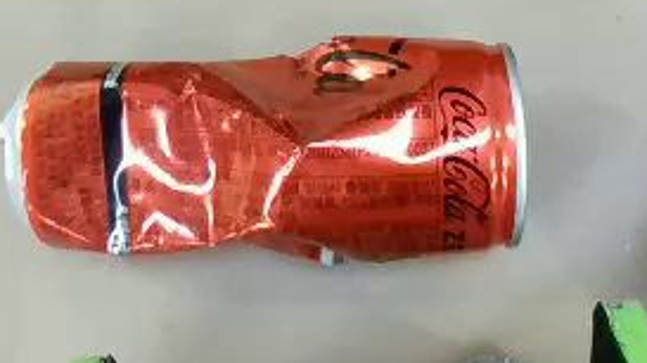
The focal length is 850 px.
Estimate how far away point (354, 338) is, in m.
0.235
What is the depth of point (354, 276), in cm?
23.6
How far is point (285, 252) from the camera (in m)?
0.223
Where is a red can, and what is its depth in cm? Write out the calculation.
Pixel: (373, 150)
Edges: (11, 163), (525, 142)
Size in the image = √((525 - 11)² + (163 - 142)²) = 514 px
True size ≈ 12.7 cm
Depth = focal length × true size / size in the image = 850 × 12.7 / 514 = 21.0 cm
